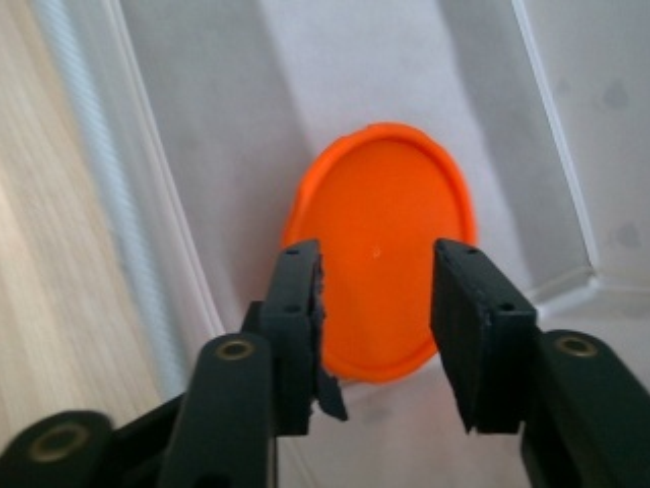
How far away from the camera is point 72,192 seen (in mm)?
261

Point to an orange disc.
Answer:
(378, 216)

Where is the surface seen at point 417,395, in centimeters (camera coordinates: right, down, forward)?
(6.2, 10.2, 29.5)

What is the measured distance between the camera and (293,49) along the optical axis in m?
0.28

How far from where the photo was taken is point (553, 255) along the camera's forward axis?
0.32 meters

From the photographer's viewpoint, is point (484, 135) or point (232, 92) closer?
point (232, 92)

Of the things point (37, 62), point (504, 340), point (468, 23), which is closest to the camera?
point (504, 340)

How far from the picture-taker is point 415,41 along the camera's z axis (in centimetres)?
29.8

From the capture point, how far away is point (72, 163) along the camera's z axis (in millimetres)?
261

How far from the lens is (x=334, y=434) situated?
286 mm

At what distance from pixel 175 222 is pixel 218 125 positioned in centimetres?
6.5

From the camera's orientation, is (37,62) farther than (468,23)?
No

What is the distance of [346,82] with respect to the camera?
290 mm

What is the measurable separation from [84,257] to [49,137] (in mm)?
72

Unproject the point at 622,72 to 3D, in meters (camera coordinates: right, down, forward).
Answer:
(0.181, -0.105, 0.260)

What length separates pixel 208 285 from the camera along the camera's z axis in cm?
27.2

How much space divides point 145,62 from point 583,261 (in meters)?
0.33

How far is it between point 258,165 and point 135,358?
0.453ft
